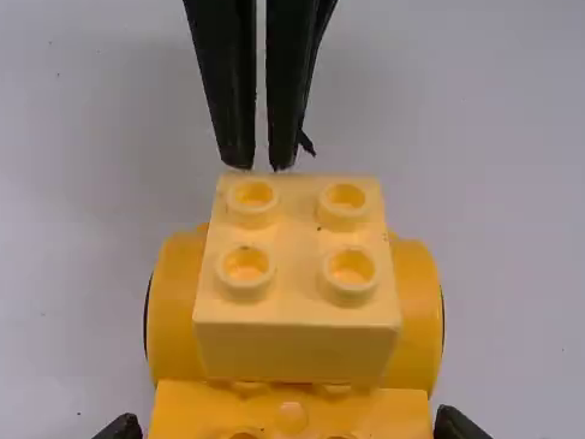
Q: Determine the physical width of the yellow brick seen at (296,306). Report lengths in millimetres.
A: I'd estimate 30 millimetres.
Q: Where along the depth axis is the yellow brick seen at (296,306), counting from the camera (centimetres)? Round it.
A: That's 7 centimetres.
